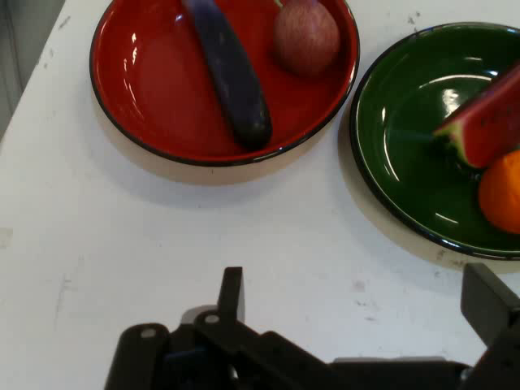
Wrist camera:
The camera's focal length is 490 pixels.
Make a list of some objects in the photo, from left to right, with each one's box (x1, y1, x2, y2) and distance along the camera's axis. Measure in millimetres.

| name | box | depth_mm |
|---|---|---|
| red bowl | [90, 0, 359, 166] | 480 |
| dark purple eggplant | [183, 0, 272, 150] | 423 |
| reddish purple round fruit | [274, 0, 340, 76] | 424 |
| green bowl | [350, 23, 520, 259] | 453 |
| watermelon slice | [434, 63, 520, 169] | 372 |
| orange fruit | [479, 150, 520, 234] | 382 |

